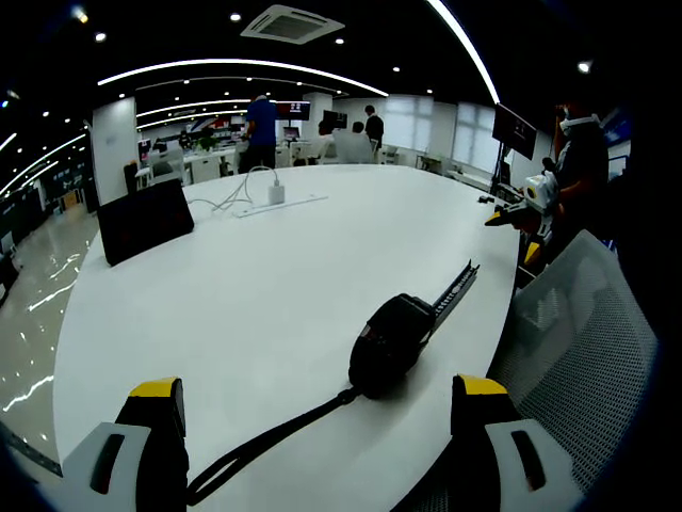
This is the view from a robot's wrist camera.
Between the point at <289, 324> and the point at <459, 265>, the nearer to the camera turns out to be the point at <289, 324>.
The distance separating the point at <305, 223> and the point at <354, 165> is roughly 111 centimetres.
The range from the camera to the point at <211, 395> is 17 centimetres.
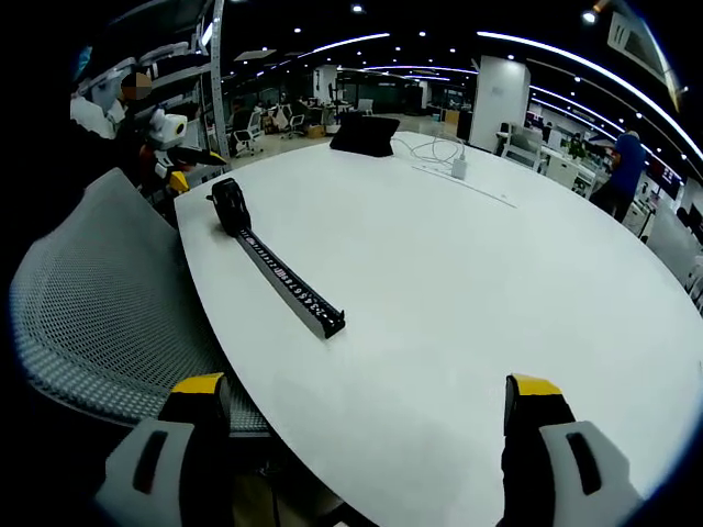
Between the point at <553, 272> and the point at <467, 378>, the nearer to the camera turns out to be the point at <467, 378>.
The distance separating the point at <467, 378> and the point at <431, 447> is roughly 7 centimetres.
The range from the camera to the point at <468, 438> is 14 centimetres.
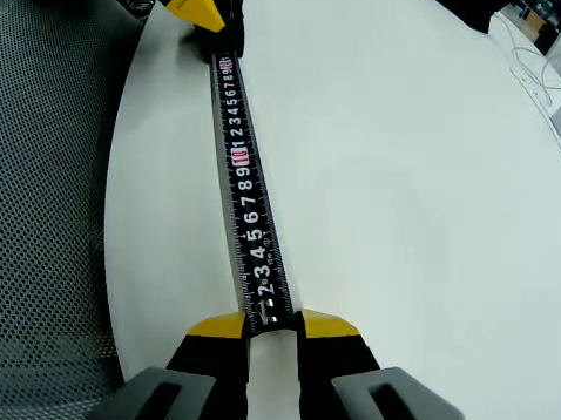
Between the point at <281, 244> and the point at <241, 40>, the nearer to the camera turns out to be the point at <281, 244>.
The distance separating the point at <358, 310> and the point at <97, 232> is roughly 19 centimetres.
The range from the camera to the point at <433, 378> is 11 centimetres.
